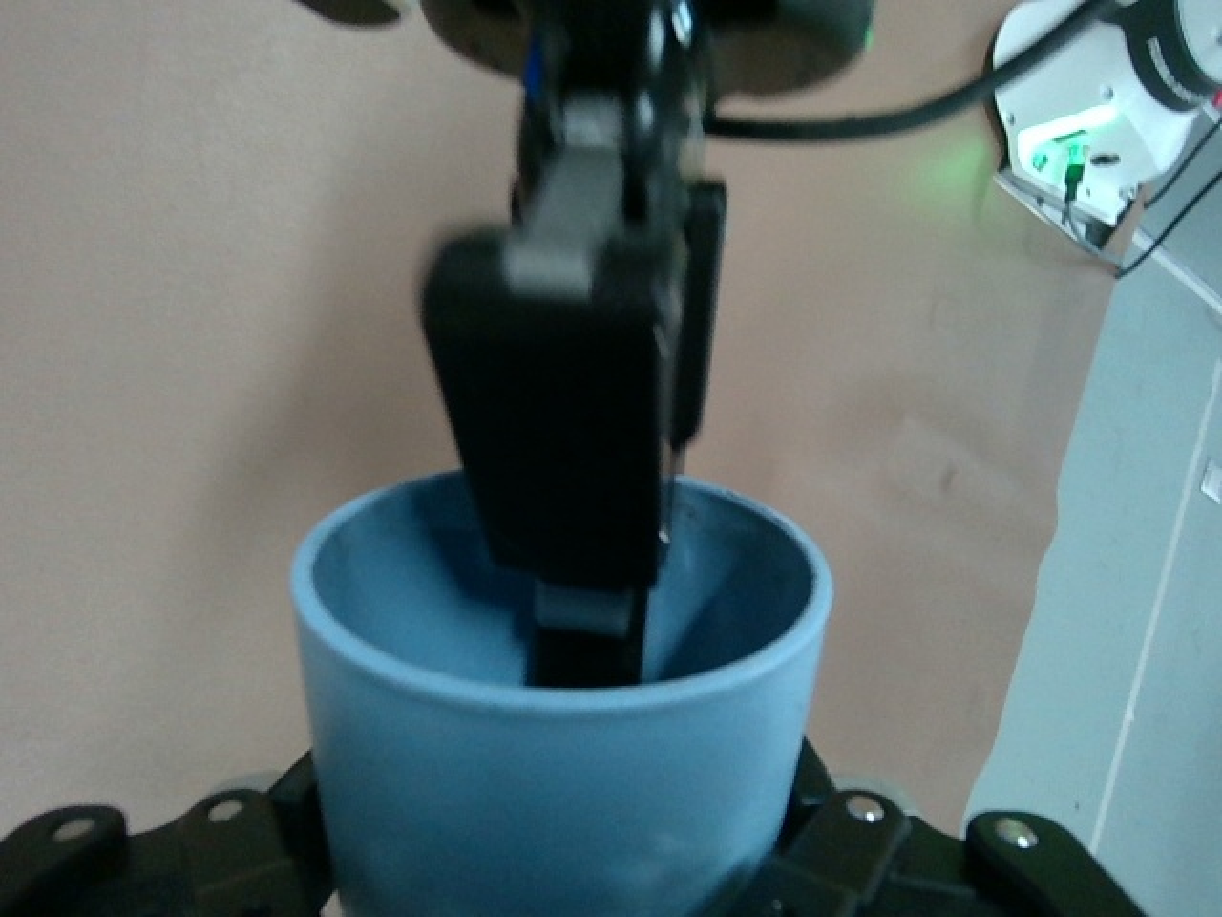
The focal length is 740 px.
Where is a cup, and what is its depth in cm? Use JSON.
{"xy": [485, 793], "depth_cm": 8.3}
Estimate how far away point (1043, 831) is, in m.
0.101
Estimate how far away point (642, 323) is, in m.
0.075
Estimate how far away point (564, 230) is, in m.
0.081
